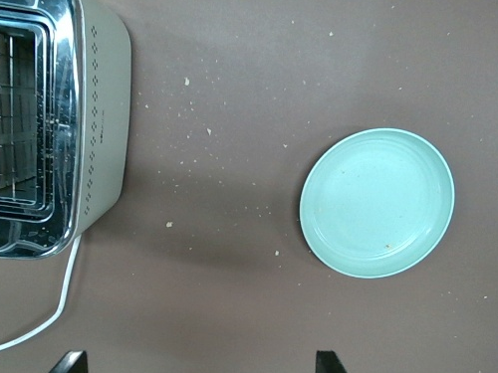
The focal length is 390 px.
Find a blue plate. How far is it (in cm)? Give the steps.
Pixel: (377, 203)
Edge pixels: (321, 258), (434, 146)
Size in pixels = sqrt((434 - 321)^2 + (258 - 146)^2) = 159 px
Actual size: about 19.9 cm
Depth = focal length * actual size / size in pixels = 390 * 19.9 / 159 = 48.8 cm
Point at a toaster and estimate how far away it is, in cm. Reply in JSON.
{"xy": [48, 52], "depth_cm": 29.2}
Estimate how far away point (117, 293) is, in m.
0.548
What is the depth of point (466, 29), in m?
0.456
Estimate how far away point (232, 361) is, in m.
0.580
